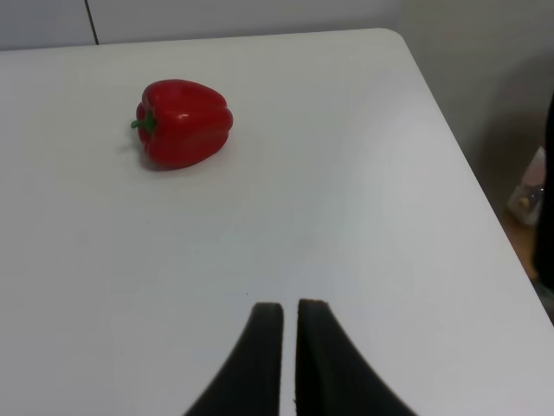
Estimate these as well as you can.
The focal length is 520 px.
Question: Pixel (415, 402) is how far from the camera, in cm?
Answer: Approximately 38.0 cm

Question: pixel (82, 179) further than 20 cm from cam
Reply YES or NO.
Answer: YES

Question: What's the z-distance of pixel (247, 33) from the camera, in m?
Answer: Approximately 0.671 m

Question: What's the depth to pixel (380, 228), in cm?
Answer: Approximately 48.3 cm

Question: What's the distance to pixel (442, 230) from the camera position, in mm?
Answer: Approximately 483 mm

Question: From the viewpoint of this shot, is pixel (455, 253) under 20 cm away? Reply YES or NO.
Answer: NO

